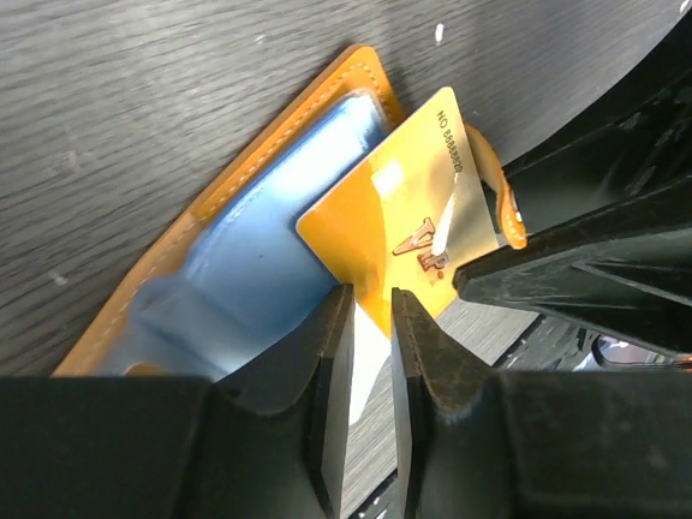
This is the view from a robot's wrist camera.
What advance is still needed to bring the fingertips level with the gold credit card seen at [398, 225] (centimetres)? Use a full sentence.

Depth-wise, along the approach, the gold credit card seen at [398, 225] lies in front of the fingers by 1.1 cm.

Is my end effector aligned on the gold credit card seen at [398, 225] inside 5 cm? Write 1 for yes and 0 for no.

1

